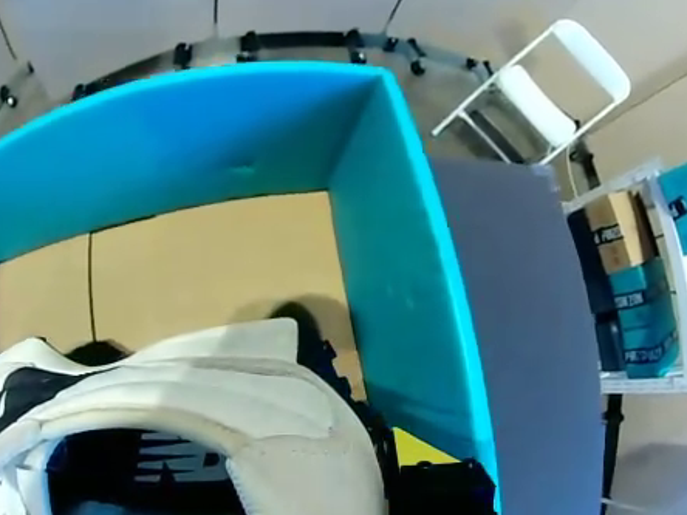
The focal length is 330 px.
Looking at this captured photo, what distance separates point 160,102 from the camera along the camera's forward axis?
13.3 centimetres

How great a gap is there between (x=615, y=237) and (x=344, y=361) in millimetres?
1166

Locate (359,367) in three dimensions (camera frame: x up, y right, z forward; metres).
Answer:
(-0.084, 0.012, 0.239)

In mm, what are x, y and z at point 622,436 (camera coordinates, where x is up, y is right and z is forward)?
(-880, 1474, 1040)

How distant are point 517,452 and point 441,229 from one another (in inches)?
10.64

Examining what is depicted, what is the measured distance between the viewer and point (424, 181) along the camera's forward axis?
137 mm

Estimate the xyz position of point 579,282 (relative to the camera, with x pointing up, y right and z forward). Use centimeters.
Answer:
(-2.0, 30.3, 34.2)

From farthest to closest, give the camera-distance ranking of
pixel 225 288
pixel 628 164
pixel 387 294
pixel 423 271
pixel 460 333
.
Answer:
1. pixel 628 164
2. pixel 225 288
3. pixel 387 294
4. pixel 423 271
5. pixel 460 333

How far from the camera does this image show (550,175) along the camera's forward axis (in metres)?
0.383

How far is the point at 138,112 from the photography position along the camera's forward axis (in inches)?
5.23

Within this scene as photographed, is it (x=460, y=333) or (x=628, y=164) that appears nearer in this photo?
(x=460, y=333)

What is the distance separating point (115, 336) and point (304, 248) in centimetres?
16.7

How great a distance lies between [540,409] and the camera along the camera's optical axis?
27.1cm

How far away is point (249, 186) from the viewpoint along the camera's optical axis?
0.240 meters

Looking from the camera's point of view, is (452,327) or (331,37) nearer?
(452,327)

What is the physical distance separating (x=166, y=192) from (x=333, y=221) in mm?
136

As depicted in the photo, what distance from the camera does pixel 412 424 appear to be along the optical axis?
16.6cm

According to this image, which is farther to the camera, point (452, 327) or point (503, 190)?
point (503, 190)

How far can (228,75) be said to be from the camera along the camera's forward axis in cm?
13.3

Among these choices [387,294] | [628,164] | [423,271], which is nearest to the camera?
[423,271]

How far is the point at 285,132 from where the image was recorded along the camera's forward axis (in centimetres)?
18.9

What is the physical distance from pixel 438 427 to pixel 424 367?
0.103 ft

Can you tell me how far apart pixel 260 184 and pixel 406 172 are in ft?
0.443
